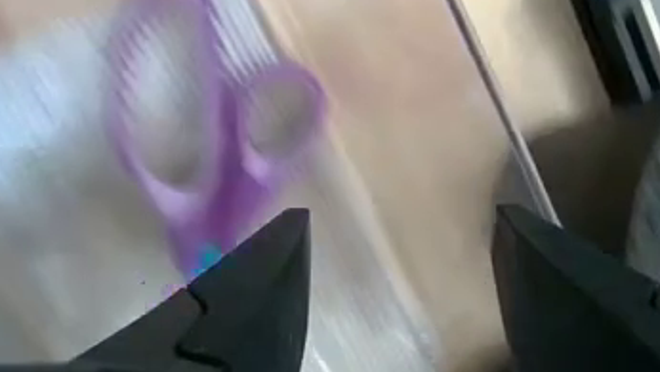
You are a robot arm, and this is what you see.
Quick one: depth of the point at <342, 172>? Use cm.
25.1 centimeters
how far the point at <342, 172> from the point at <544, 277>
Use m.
0.171 meters
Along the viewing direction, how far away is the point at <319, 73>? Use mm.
244 millimeters
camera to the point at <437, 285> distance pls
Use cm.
26.9 centimeters
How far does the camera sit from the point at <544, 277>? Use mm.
83 millimeters
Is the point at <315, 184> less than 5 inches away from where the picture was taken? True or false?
False
